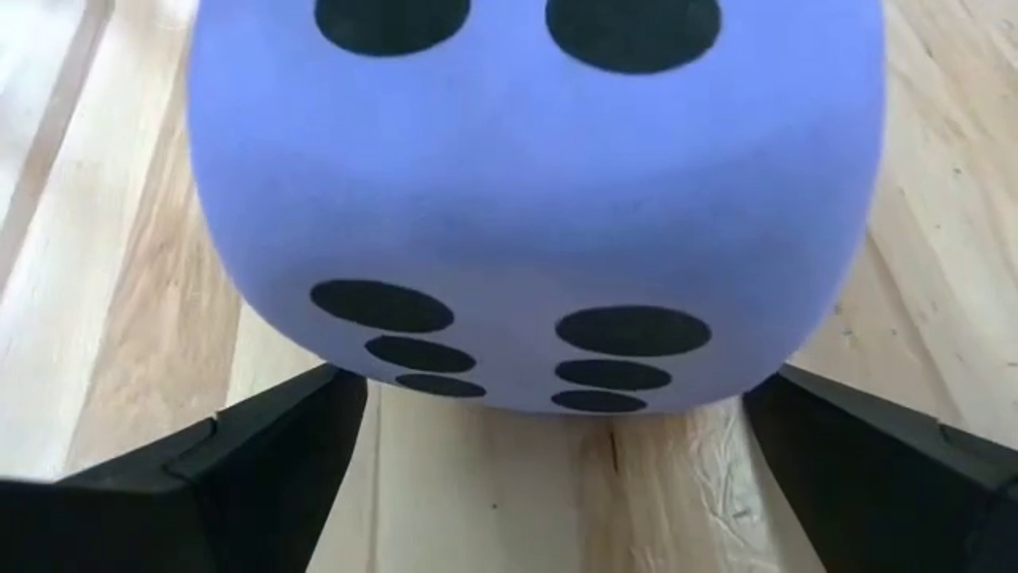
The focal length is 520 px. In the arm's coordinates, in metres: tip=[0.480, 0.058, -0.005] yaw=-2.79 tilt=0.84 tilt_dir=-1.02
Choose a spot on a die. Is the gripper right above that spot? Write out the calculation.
Die: pixel (535, 190)
Going straight down, the gripper lands at: (559, 376)
Error right in the picture ≈ 0.007 m (as if seen from straight overhead; perspective puts the point's pixel left of the landing spot)
Error up in the picture ≈ -0.004 m
Picture right, in the arm's axes = (cos(yaw), sin(yaw)) = (cos(-2.79), sin(-2.79)) = (-0.939, -0.344)
Picture up, in the arm's axes = (-sin(yaw), cos(yaw)) = (0.344, -0.939)
Move = error right × picture right + error up × picture up = 0.007 × (-0.939, -0.344) + (-0.004) × (0.344, -0.939) = (-0.008, 0.001) m
New position = tip + move = (0.480, 0.058) + (-0.008, 0.001) = (0.472, 0.059) m
Distance to move = √((-0.008)² + 0.001²) = 0.008 m
Lined up (within 0.02 m)? 0.008 < 0.02, so yes
